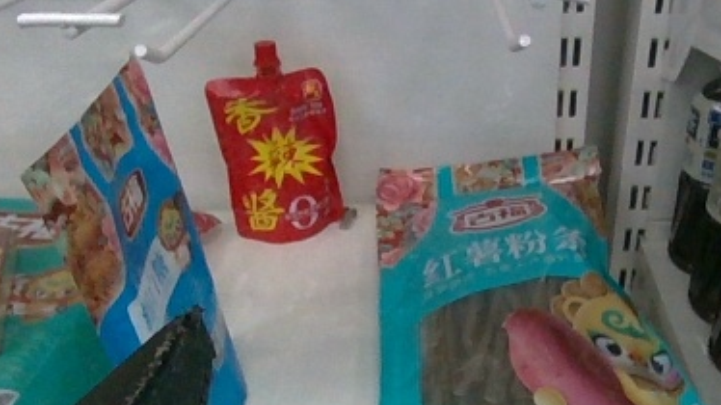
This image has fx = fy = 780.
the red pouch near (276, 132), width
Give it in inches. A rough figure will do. I'd say 4 inches.
